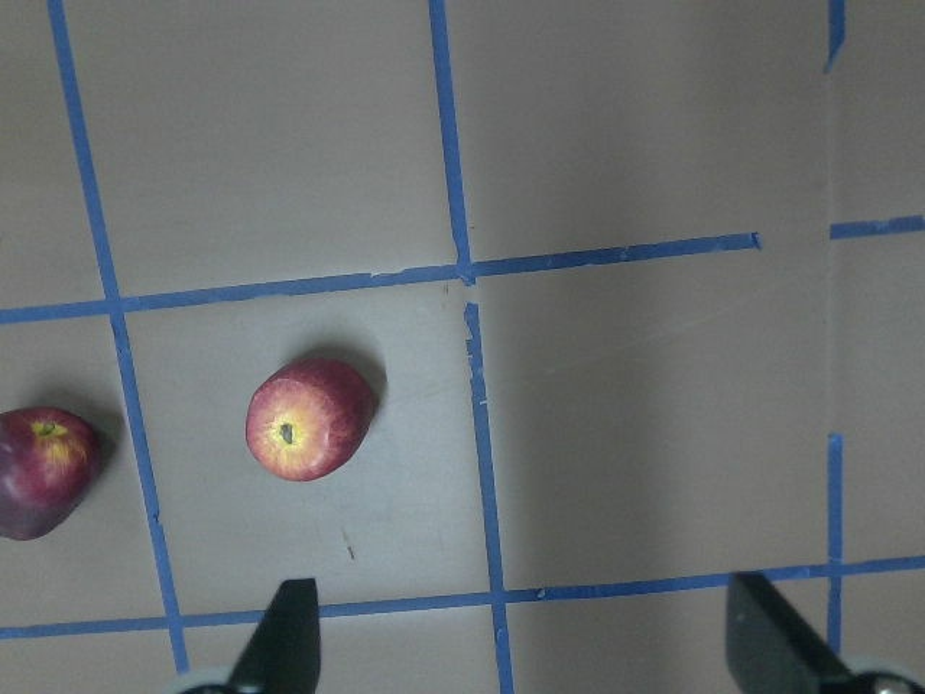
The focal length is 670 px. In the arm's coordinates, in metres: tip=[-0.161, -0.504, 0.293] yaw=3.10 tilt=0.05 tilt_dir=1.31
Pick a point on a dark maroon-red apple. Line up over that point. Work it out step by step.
Dark maroon-red apple: pixel (310, 415)
Spot straight below the gripper: (492, 363)
Error right in the picture ≈ -0.110 m
Error up in the picture ≈ -0.018 m
Picture right, in the arm's axes = (cos(yaw), sin(yaw)) = (cos(3.10), sin(3.10)) = (-0.999, 0.042)
Picture up, in the arm's axes = (-sin(yaw), cos(yaw)) = (-0.042, -0.999)
Move = error right · picture right + error up · picture up = -0.110 · (-0.999, 0.042) + (-0.018) · (-0.042, -0.999) = (0.111, 0.013) m
Goal = tip + move = (-0.161, -0.504) + (0.111, 0.013) = (-0.050, -0.491) m
Distance to move = √(0.111² + 0.013²) = 0.112 m
Lined up to begin with (within 0.02 m)? 0.112 ≥ 0.02, so no
